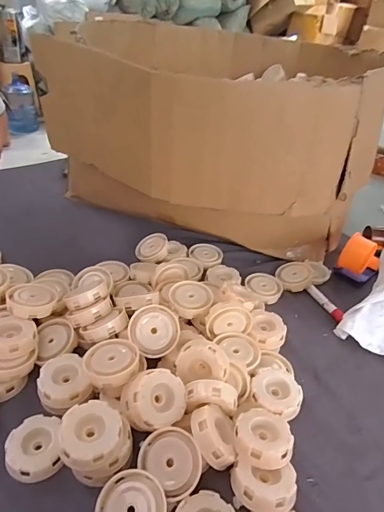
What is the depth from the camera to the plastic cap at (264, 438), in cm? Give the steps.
Edge pixels: (264, 408), (264, 469)
Physical size across the line of sight: about 6.9 cm
Size in the image = 469 - 408 = 61 px
Focal length: about 370 px
Depth = focal length * physical size / size in the image = 370 * 6.9 / 61 = 41.9 cm
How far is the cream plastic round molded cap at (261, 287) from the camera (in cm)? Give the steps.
Edge pixels: (248, 275), (277, 300)
Physical size across the line of sight: about 7.1 cm
Size in the image = sqrt((277 - 248)^2 + (300 - 275)^2) = 38 px
Depth = focal length * physical size / size in the image = 370 * 7.1 / 38 = 69.1 cm
